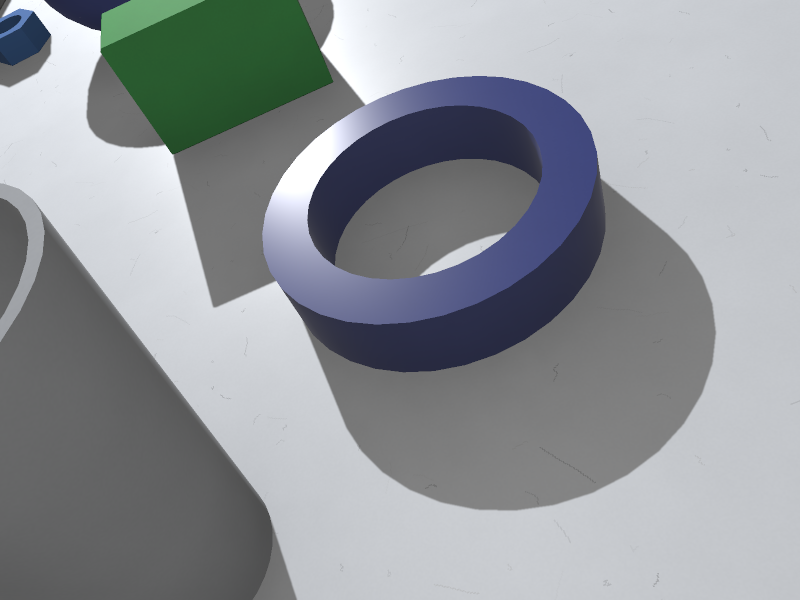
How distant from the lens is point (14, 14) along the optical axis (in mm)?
461

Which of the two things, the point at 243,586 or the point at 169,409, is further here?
the point at 243,586

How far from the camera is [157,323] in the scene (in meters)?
0.27

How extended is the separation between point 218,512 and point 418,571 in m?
0.05

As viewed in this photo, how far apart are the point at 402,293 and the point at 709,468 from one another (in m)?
0.09

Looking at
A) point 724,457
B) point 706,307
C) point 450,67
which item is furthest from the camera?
point 450,67

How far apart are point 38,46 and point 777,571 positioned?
0.48 meters

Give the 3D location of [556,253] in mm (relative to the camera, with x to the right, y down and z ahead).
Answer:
(42, -12, 198)

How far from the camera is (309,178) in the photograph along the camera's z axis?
0.25 metres

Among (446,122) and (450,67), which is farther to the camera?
(450,67)

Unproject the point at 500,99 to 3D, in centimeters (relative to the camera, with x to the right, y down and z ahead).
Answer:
(3.3, -6.6, 24.5)

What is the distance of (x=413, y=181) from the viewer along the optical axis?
10.65 inches

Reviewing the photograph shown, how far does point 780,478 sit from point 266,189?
8.15 inches

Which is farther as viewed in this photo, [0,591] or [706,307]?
[706,307]

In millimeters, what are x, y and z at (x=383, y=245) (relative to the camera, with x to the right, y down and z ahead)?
(-6, -19, 254)

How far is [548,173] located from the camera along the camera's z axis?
0.710ft

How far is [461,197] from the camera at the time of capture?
0.844 feet

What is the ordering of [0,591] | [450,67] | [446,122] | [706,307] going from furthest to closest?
[450,67]
[446,122]
[706,307]
[0,591]

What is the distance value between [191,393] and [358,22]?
0.21 m

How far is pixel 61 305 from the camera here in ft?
0.40

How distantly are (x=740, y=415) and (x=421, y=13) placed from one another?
241 millimetres

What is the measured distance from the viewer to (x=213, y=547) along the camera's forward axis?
0.550 feet

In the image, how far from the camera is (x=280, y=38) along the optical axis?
308 millimetres
